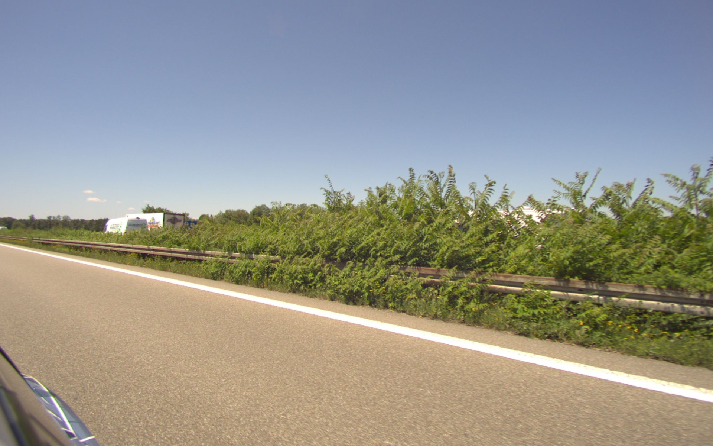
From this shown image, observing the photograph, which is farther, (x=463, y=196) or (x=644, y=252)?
(x=463, y=196)

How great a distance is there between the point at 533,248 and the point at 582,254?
0.92 m

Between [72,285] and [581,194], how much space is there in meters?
12.0

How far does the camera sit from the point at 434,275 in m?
6.50

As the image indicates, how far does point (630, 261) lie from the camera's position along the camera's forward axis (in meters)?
4.74

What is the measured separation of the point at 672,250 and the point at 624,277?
34.8 inches

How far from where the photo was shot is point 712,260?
4.63 meters

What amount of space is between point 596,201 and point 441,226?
2678 millimetres

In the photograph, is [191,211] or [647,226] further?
[191,211]

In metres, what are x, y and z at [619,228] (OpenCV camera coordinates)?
(4.23, 0.10, 5.83)

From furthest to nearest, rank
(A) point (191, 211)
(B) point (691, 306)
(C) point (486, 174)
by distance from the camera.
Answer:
(A) point (191, 211) → (C) point (486, 174) → (B) point (691, 306)

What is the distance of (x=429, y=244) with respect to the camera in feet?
22.2

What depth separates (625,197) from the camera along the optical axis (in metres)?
5.82

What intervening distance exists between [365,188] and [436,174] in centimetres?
190

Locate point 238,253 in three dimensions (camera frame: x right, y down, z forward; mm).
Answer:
(-3225, 890, 10592)

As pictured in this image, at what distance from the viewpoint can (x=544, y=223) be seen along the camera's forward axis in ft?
20.0

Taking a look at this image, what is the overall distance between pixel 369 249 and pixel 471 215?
6.88 ft

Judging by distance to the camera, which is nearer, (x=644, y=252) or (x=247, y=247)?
(x=644, y=252)

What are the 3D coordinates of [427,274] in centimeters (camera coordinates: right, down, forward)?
(134, 91, 654)

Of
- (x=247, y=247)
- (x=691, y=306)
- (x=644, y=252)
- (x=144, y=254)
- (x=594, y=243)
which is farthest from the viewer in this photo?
(x=144, y=254)

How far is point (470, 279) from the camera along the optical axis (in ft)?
19.2

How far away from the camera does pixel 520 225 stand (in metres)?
6.17

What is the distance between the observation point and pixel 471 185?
705 cm
